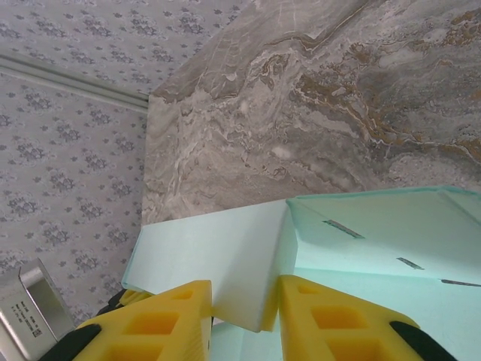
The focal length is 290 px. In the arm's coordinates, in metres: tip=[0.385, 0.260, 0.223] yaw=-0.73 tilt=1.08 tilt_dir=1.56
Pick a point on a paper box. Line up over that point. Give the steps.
Paper box: pixel (225, 256)
Where the gripper would land: (244, 292)
Gap right in the picture: about -0.012 m
Gap up in the picture: about 0.011 m
Picture right, in the arm's axes = (cos(yaw), sin(yaw)) = (cos(-0.73), sin(-0.73)) = (0.745, -0.667)
Picture up, in the arm's axes = (-sin(yaw), cos(yaw)) = (0.667, 0.745)
Move = gap right * picture right + gap up * picture up = -0.012 * (0.745, -0.667) + 0.011 * (0.667, 0.745) = (-0.002, 0.016) m
Goal = tip + move = (0.385, 0.260) + (-0.002, 0.016) = (0.383, 0.276) m
Length of the move = sqrt((-0.002)^2 + 0.016^2) = 0.016 m
Lined up already (within 0.02 m)? 0.016 < 0.02, so yes
